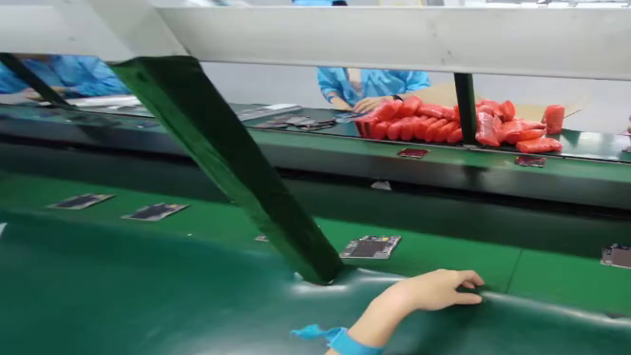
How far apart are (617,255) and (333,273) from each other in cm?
49.1

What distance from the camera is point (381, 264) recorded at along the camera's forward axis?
1.852 ft

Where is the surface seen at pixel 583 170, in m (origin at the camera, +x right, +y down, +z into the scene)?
(0.618, -0.049, 0.599)

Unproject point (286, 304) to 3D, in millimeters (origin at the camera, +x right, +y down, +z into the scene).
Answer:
(-49, 261, 566)

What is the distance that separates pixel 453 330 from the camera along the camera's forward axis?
0.37m

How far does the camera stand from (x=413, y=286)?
33.9 cm

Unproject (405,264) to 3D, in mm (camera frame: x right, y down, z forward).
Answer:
(124, 202, 544)

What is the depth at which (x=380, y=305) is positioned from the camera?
33.9cm

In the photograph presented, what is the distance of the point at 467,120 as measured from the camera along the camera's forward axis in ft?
2.81

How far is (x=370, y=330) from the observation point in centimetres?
32.5

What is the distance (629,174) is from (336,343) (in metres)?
0.76

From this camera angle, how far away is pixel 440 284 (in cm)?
34.5

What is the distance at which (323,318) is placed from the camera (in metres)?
0.52

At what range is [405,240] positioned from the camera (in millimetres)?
603

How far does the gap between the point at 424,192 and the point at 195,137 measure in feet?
1.53
